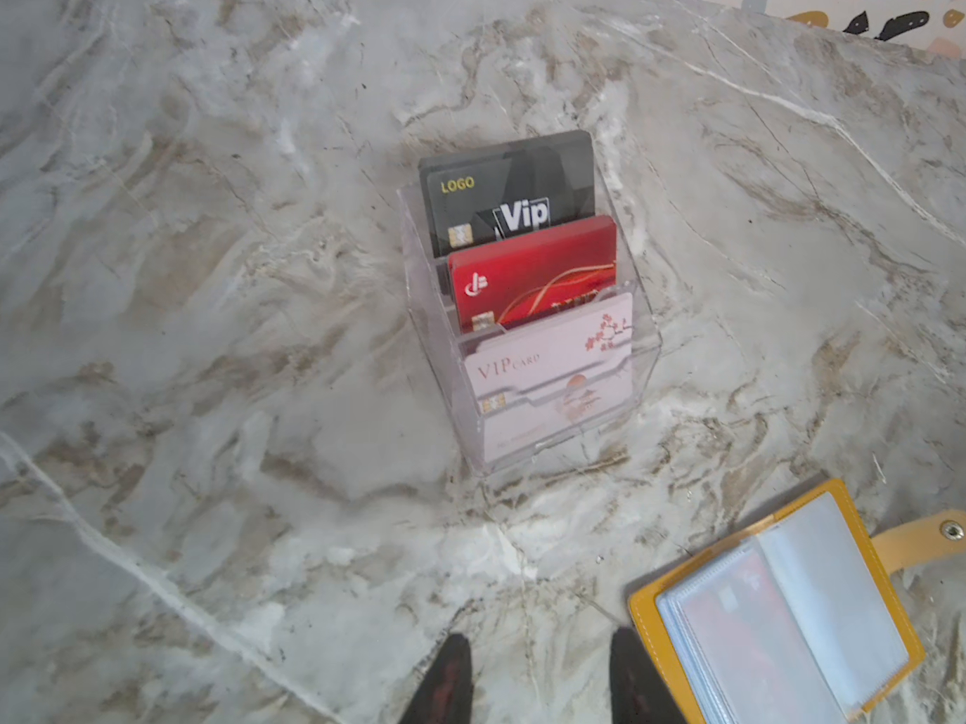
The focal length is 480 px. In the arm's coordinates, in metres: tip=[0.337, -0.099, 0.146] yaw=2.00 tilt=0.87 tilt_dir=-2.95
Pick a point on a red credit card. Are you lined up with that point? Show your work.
Red credit card: at (517, 278)
Going straight down, the gripper lands at: (453, 627)
Error right in the picture ≈ 0.014 m
Error up in the picture ≈ 0.139 m
Picture right, in the arm's axes = (cos(yaw), sin(yaw)) = (cos(2.00), sin(2.00)) = (-0.416, 0.909)
Picture up, in the arm's axes = (-sin(yaw), cos(yaw)) = (-0.909, -0.416)
Move = error right * picture right + error up * picture up = 0.014 * (-0.416, 0.909) + 0.139 * (-0.909, -0.416) = (-0.132, -0.045) m
Target = tip + move = (0.337, -0.099) + (-0.132, -0.045) = (0.205, -0.144) m
Distance to move = sqrt((-0.132)^2 + (-0.045)^2) = 0.139 m
Lined up (within 0.02 m)? 0.139 >= 0.02, so no
